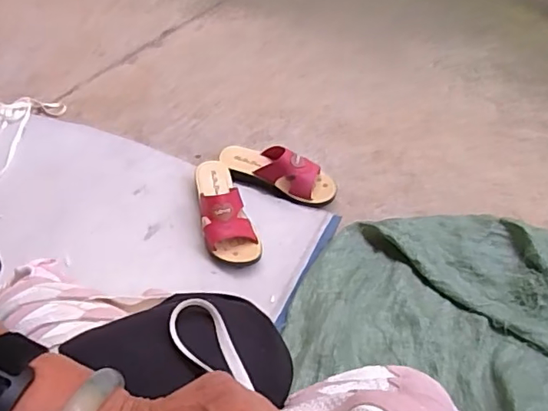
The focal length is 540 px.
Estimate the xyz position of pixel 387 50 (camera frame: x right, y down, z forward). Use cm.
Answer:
(28.5, -38.7, 135.1)

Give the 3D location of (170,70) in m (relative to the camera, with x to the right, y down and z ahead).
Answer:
(-0.240, -0.315, 1.257)

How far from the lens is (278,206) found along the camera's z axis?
3.271 ft

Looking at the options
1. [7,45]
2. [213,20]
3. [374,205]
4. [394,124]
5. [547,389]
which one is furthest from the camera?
[213,20]

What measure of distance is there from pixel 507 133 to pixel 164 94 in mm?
753

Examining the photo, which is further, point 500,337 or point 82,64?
point 82,64

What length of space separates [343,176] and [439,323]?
0.345 m

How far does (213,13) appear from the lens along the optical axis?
1.471m

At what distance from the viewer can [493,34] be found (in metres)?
1.405

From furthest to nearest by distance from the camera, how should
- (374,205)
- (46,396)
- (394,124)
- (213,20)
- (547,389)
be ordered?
(213,20) → (394,124) → (374,205) → (547,389) → (46,396)

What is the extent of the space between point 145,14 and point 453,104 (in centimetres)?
82.0

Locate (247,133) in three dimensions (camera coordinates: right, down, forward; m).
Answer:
(-0.056, -0.154, 1.146)

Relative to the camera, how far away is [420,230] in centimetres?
94.7

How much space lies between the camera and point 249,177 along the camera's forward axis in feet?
3.349

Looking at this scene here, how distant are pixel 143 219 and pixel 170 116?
27.8 centimetres

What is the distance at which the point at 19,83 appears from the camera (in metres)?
1.238

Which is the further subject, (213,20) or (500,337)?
(213,20)

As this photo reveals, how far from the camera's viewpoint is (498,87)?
126.3 cm

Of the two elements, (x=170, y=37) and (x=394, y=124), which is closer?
(x=394, y=124)

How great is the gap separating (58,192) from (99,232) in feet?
0.457

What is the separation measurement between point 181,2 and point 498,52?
841 mm

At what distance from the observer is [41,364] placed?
259 mm

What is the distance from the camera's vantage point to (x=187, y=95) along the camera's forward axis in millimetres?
1213
